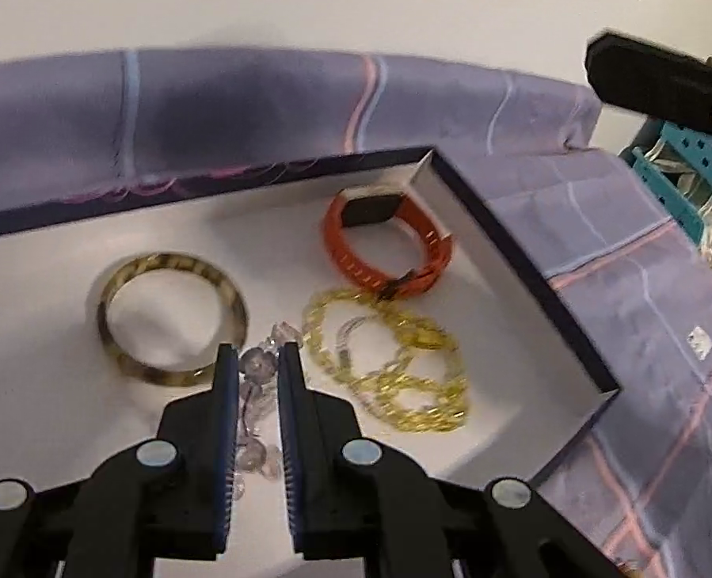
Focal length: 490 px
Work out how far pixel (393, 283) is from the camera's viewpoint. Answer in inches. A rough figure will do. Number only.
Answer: 9
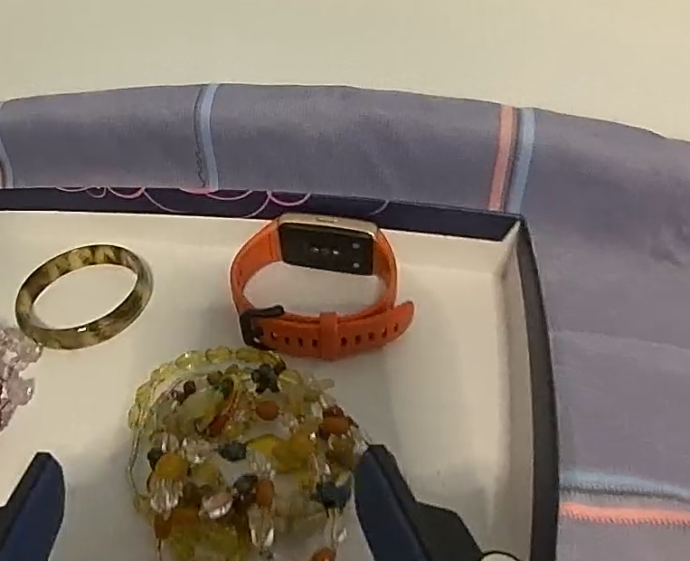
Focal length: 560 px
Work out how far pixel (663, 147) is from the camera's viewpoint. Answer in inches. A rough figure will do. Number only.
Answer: 10
